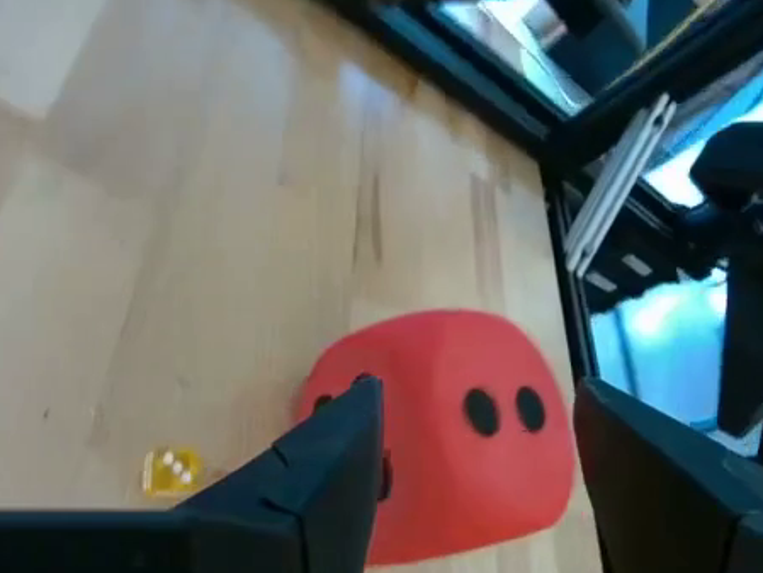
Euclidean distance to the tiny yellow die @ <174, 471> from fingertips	12 centimeters.
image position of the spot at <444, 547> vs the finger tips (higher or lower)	Lower.
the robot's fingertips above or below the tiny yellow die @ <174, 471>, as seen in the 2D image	Above.
